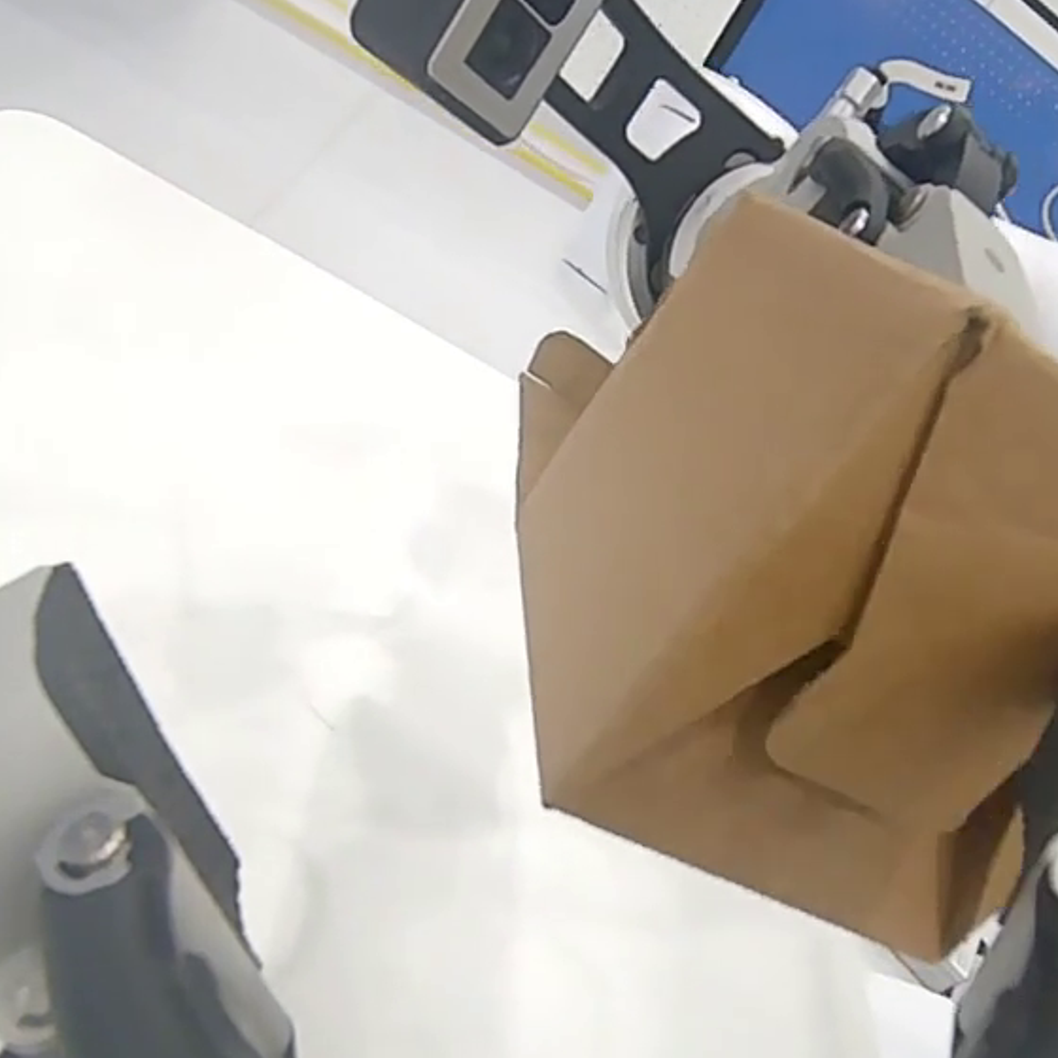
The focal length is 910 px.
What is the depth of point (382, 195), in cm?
214.1
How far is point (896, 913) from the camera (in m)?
0.144
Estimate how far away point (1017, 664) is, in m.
0.116
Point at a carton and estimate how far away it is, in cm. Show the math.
Position in the image: (862, 562)
Edge pixels: (617, 834), (1053, 360)
Size in the image = sqrt((1053 - 617)**2 + (834 - 360)**2) = 644 px
Actual size ~ 8.0 cm
Distance from the camera = focal length * actual size / size in the image = 910 * 8.0 / 644 = 11.3 cm
